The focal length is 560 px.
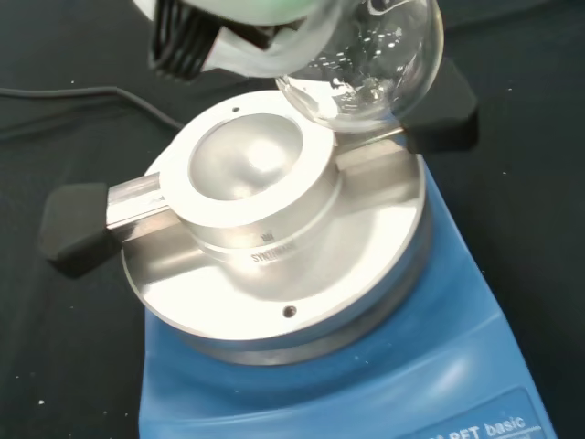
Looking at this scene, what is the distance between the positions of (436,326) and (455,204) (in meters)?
0.129

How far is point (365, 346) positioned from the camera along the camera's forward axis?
0.781 ft

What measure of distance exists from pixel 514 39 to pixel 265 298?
30.6cm

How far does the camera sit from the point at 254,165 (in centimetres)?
25.0

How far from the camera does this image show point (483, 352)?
219 millimetres

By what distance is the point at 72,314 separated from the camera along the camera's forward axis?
36.6 centimetres

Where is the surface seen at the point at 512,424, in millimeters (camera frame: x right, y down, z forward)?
(80, 76, 208)

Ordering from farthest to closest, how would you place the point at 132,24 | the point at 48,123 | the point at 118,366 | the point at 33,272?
1. the point at 132,24
2. the point at 48,123
3. the point at 33,272
4. the point at 118,366

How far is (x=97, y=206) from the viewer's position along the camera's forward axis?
24.7 centimetres

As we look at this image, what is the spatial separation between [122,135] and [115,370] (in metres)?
0.211

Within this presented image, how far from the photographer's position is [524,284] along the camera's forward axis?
30.0cm

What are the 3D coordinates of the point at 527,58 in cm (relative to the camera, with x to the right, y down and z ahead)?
(16.5, -11.5, 40.0)

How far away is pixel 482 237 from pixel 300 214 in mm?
147

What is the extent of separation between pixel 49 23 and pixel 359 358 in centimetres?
55.7

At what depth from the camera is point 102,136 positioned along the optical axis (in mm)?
471

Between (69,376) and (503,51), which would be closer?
(69,376)

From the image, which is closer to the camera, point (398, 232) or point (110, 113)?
point (398, 232)

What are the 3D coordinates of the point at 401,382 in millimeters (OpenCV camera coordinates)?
(42, 63, 219)

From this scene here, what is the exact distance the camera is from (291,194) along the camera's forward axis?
21.8 centimetres

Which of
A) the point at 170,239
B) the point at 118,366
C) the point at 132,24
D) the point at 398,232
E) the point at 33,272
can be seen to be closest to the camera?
the point at 398,232

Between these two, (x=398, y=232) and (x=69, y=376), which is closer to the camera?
(x=398, y=232)

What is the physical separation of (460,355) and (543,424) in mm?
37

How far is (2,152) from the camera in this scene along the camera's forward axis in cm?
49.5
